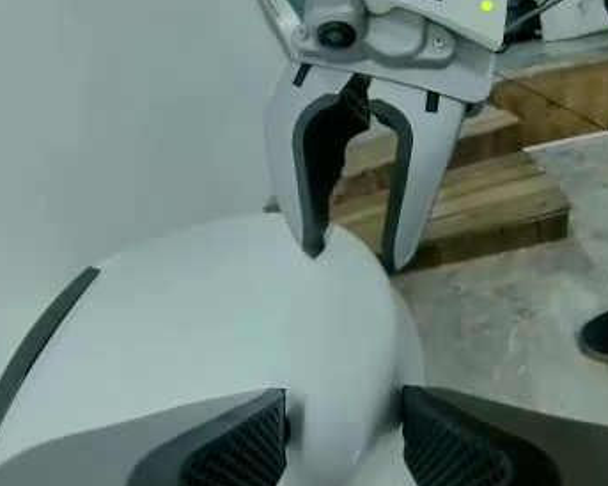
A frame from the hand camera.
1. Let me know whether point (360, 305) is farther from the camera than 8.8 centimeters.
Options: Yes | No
Yes
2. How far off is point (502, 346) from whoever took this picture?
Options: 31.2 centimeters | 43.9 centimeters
43.9 centimeters
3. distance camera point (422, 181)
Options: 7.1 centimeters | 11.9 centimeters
11.9 centimeters
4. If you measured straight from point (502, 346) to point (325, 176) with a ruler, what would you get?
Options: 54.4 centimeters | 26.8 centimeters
54.4 centimeters
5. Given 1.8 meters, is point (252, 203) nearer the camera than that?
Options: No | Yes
Yes
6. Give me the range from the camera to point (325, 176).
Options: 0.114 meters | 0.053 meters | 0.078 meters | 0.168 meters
0.168 meters
